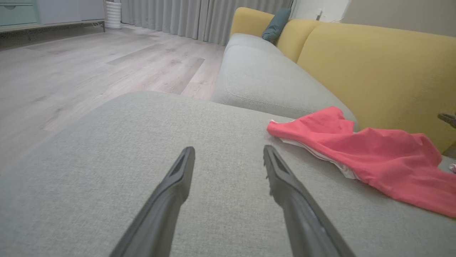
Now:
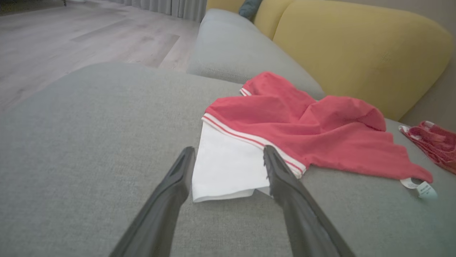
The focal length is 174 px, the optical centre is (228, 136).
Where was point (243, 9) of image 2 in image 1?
[266, 32]
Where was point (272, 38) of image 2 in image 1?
[296, 61]
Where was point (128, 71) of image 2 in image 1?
[161, 103]
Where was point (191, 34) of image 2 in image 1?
[215, 57]
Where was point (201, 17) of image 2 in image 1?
[225, 41]
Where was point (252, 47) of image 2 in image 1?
[279, 72]
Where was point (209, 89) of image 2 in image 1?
[240, 123]
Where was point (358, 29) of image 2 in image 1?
[395, 55]
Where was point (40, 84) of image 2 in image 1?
[76, 104]
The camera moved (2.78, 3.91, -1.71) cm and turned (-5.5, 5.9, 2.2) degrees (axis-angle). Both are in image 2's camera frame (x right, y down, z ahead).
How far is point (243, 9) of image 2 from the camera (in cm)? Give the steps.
Same point in image 1: (266, 32)
Lens distortion: small
Without the rotation = (266, 32) rotated by (5.5, -5.9, -2.2) degrees = (245, 9)
Parallax in x = 245 - 243 = 2 px, too small to triangulate
Depth by eye ≈ 208.2 cm
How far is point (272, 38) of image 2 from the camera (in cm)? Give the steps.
Same point in image 1: (296, 61)
Lens distortion: small
Without the rotation = (296, 61) rotated by (5.5, -5.9, -2.2) degrees = (276, 41)
Parallax in x = 276 - 272 = 4 px, too small to triangulate
Depth by eye ≈ 151.4 cm
